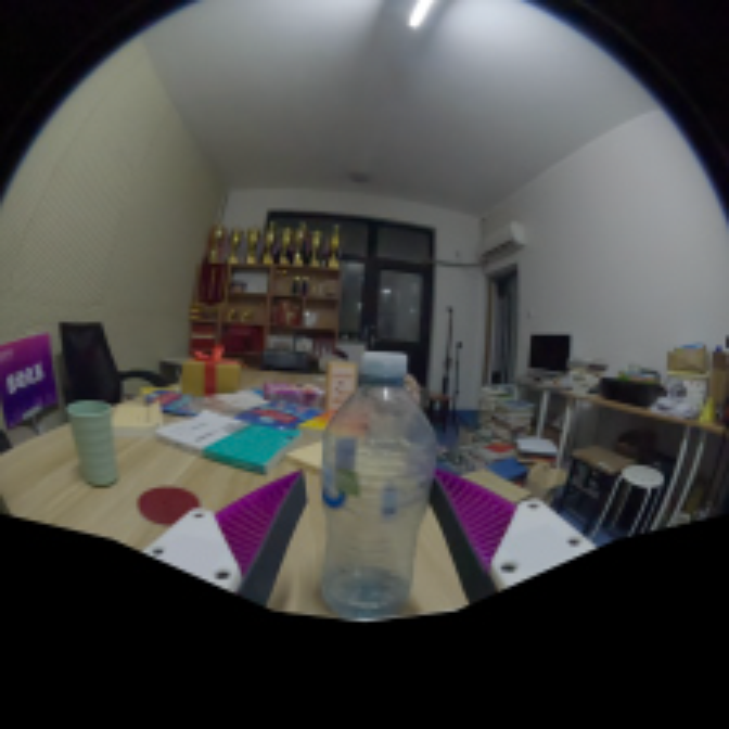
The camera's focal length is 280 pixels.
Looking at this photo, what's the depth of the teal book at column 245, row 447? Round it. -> 0.4 m.
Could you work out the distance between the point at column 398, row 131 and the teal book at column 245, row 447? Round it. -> 2.8 m.
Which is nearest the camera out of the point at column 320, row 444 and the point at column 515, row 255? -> The point at column 320, row 444.
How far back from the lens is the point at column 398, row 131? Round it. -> 2.0 m.
